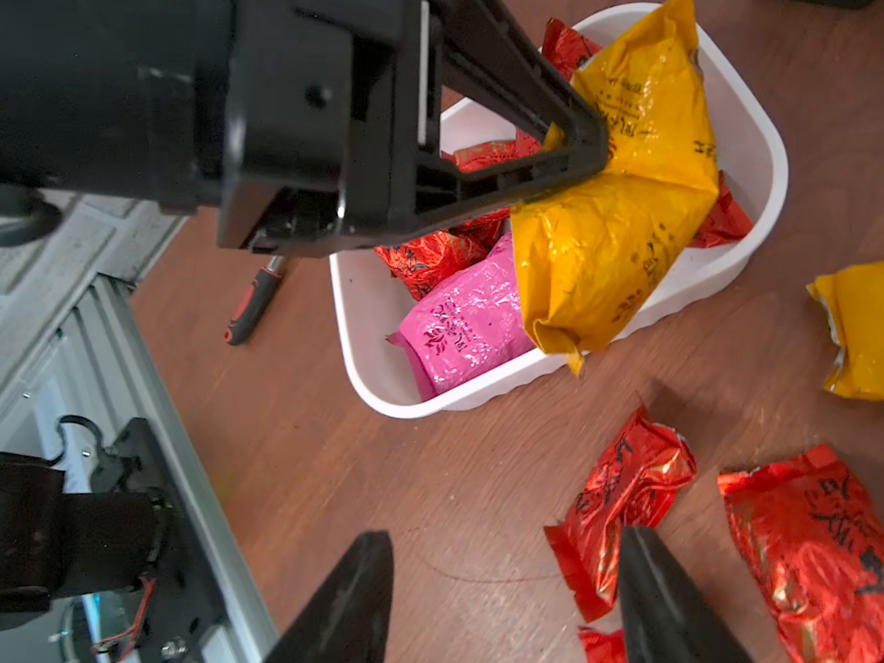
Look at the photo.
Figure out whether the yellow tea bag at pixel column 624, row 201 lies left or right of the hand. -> right
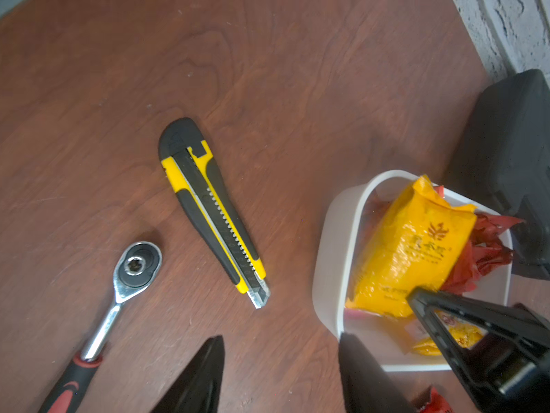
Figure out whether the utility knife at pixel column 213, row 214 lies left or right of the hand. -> left
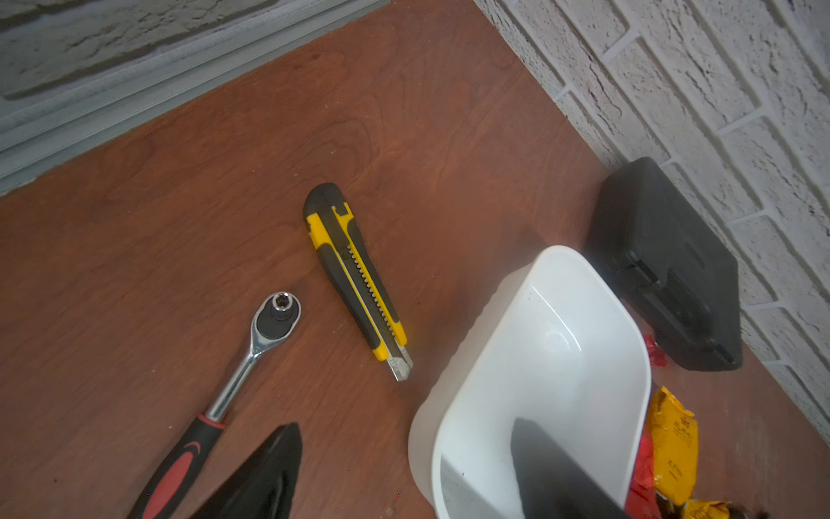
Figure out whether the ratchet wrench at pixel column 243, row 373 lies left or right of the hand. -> left
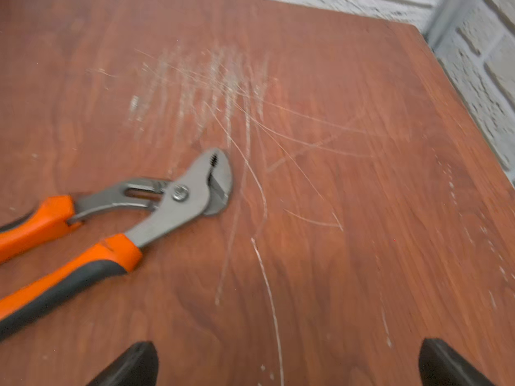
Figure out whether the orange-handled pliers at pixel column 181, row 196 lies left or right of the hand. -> left
